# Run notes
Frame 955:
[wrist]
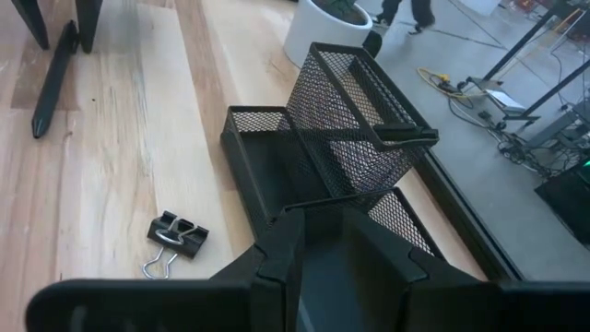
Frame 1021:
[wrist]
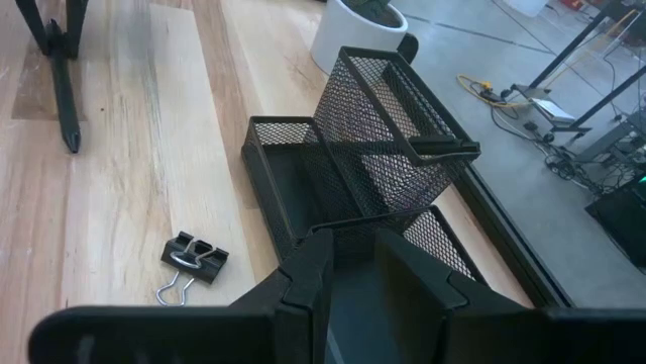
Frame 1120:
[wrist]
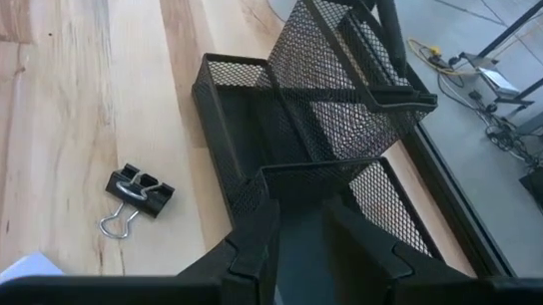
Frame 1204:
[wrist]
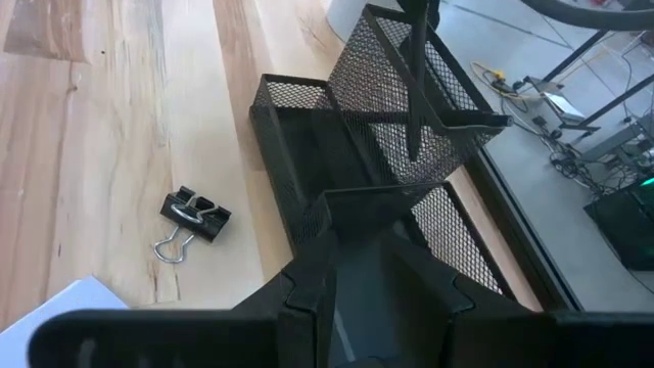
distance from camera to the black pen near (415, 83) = 176 mm.
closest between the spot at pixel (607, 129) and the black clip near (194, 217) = The black clip near (194, 217).
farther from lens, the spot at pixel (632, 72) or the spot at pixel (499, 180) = The spot at pixel (632, 72).
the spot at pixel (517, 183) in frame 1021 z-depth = 2082 mm.
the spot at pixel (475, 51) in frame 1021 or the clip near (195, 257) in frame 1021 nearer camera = The clip near (195, 257) in frame 1021.
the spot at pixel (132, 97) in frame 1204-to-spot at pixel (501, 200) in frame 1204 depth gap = 87 mm.
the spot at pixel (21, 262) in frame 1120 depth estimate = 148 mm.
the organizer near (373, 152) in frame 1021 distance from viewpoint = 203 mm.
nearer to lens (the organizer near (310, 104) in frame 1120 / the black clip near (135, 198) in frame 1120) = The black clip.
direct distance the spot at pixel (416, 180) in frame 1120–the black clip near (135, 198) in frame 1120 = 254 mm.
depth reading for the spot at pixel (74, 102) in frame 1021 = 234 mm.
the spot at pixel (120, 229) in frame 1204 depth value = 171 mm.
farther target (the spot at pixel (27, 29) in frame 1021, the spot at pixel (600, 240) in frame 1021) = The spot at pixel (600, 240) in frame 1021.
